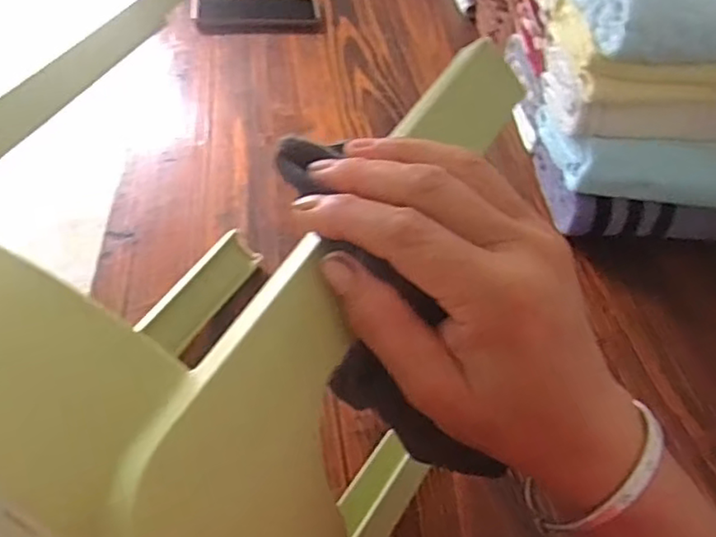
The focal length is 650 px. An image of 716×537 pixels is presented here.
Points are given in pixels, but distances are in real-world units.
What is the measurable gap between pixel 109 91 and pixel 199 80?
0.099 meters

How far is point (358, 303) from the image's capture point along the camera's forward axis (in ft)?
0.730

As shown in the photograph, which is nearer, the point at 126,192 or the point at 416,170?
the point at 416,170

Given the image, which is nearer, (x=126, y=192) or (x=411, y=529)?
(x=411, y=529)

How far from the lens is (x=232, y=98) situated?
74.6cm

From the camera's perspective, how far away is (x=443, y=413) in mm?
219

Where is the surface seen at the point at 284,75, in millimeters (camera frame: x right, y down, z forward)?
(-90, -238, 787)

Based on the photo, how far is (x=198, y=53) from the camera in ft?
2.630

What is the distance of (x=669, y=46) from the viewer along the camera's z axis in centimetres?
46.9

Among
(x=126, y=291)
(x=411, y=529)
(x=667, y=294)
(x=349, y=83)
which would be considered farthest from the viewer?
(x=349, y=83)

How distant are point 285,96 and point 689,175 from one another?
0.447 m

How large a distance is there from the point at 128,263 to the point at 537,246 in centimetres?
43.9

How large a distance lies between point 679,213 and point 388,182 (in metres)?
0.466

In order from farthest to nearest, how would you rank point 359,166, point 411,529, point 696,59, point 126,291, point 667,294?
point 667,294
point 126,291
point 696,59
point 411,529
point 359,166

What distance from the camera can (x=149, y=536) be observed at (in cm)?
18.6

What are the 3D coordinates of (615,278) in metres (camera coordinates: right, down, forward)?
(0.234, 0.009, 0.576)

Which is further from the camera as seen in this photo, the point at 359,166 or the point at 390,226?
the point at 359,166

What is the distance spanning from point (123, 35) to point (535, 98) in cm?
42.7

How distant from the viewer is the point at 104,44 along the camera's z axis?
1.193 ft

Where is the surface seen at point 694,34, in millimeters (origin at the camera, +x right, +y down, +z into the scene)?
(259, -180, 473)

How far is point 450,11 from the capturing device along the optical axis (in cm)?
92.1

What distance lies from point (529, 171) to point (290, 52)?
35.4 centimetres

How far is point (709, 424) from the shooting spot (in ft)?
1.595
